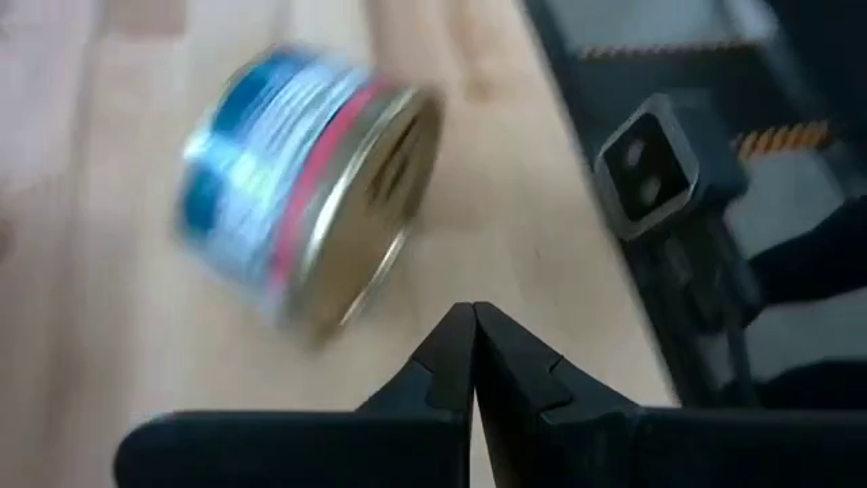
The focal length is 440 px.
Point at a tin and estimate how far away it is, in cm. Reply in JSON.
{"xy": [312, 190], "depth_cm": 9.8}
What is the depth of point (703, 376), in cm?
18.0
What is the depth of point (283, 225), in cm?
9.9
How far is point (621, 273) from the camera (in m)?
0.197
